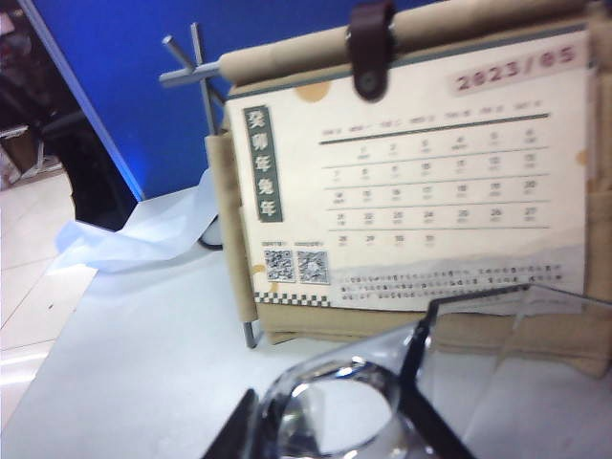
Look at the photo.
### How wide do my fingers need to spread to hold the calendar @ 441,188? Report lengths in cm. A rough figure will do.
11

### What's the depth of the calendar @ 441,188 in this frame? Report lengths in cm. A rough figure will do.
19

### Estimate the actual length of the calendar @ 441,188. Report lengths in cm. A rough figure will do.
16

